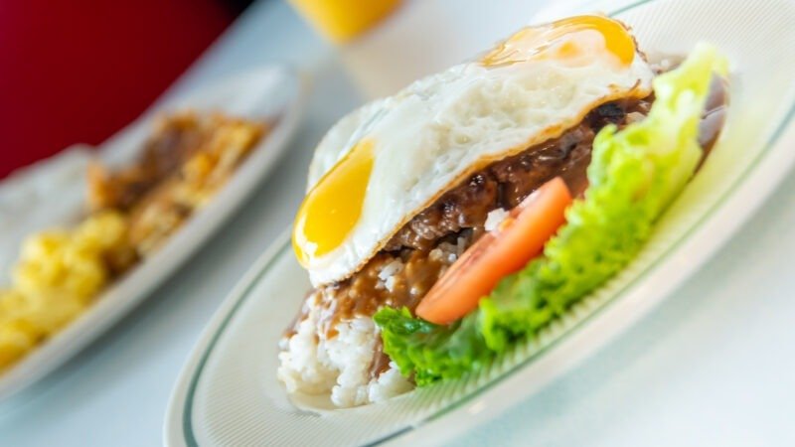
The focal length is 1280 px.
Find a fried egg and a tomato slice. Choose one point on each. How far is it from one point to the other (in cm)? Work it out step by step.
Fried egg: pixel (454, 135), depth ≈ 44.8 cm
Tomato slice: pixel (498, 254), depth ≈ 40.3 cm
Gap in the image plane ≈ 4.2 cm
Depth gap = 44.8 − 40.3 = 4.5 cm
Distance = √(gap in the image plane² + depth gap²) = √(4.2² + 4.5²) = 6.2 cm
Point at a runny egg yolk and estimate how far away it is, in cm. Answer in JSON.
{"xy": [562, 41], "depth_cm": 45.2}
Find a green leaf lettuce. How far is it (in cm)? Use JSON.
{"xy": [582, 240], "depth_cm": 37.4}
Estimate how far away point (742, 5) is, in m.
0.448
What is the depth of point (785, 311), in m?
0.378
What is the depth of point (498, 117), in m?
0.446
